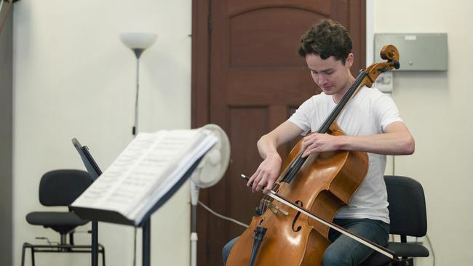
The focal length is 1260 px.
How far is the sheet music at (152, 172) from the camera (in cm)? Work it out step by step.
Opposite edges: (71, 206), (217, 138)
Physical size ≈ 41.1 cm
Apparent size = √((217 - 71)² + (206 - 138)²) = 161 px
Depth = focal length × physical size / apparent size = 1260 × 41.1 / 161 = 321.7 cm
